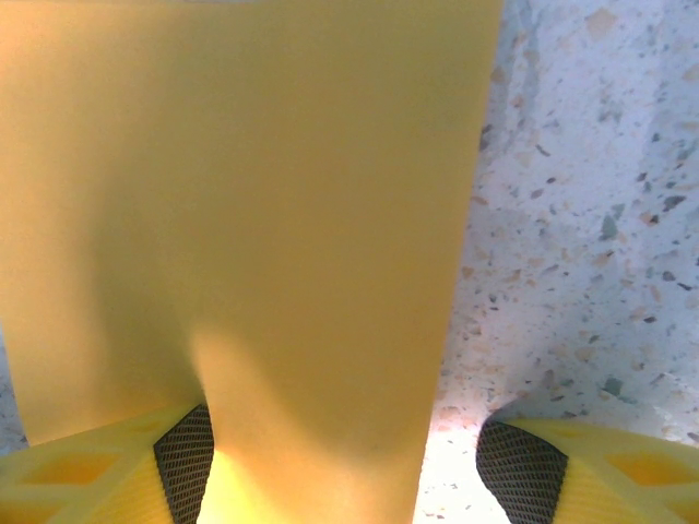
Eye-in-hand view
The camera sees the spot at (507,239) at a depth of 6.7 cm.
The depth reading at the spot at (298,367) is 8.0 cm.
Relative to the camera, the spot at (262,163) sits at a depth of 6.7 cm.
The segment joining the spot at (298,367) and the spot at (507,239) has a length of 4.4 cm.
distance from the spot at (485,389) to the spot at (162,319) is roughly 6.2 cm
